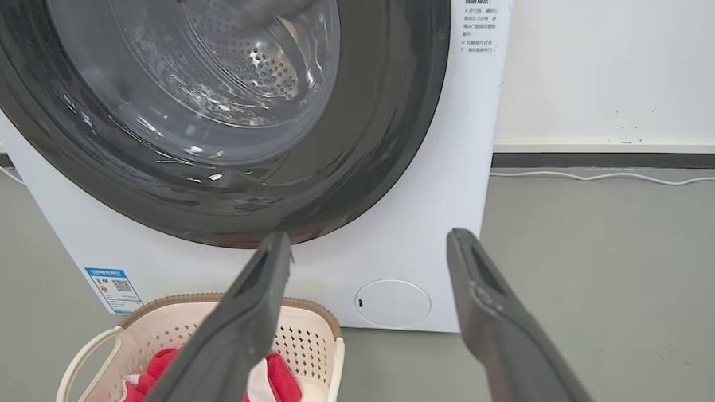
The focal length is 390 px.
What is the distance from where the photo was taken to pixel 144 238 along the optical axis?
0.543 meters

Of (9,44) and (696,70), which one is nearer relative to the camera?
(9,44)

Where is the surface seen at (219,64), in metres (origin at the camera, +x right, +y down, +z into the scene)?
(-0.146, -0.143, 0.402)

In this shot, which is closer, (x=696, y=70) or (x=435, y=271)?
(x=435, y=271)

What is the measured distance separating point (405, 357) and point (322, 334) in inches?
5.93

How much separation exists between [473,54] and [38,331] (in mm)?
822

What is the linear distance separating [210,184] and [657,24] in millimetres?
839

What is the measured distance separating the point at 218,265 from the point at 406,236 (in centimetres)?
27.3

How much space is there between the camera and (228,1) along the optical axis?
0.363 meters

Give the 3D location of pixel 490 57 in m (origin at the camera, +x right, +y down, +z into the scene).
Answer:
(0.119, -0.129, 0.342)

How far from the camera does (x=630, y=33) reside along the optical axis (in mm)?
714

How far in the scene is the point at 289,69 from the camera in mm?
386

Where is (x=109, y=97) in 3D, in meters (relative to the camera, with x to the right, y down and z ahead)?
(-0.275, -0.115, 0.423)

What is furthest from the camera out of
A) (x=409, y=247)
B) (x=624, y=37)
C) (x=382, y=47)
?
(x=624, y=37)

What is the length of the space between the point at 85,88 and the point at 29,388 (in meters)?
0.494

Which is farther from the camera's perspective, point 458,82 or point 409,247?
point 409,247

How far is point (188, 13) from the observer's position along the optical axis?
375 millimetres

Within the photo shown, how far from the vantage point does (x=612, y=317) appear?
60.5 cm

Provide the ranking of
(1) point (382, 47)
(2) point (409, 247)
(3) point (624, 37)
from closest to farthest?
(1) point (382, 47) → (2) point (409, 247) → (3) point (624, 37)

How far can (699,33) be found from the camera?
697mm

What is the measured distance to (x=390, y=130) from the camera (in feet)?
1.143

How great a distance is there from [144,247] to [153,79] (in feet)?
0.833

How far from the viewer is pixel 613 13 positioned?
0.693m
